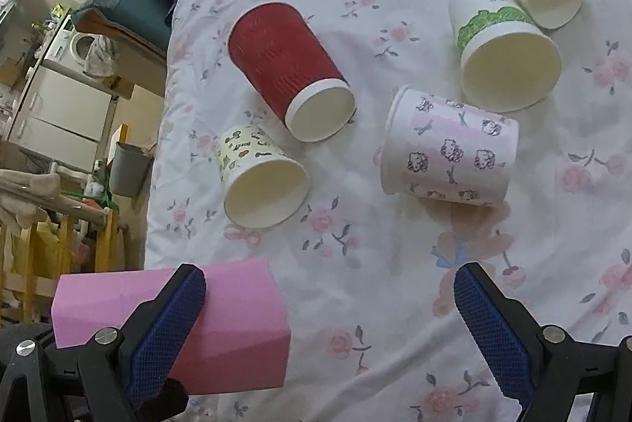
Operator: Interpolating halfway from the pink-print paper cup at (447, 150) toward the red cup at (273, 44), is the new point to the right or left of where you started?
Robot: Left.
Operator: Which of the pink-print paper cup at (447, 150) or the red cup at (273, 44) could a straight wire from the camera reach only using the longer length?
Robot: The red cup.
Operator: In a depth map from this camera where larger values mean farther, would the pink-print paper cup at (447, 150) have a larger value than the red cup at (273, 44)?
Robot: No.
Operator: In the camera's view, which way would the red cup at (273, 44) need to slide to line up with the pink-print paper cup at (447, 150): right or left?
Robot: Right.
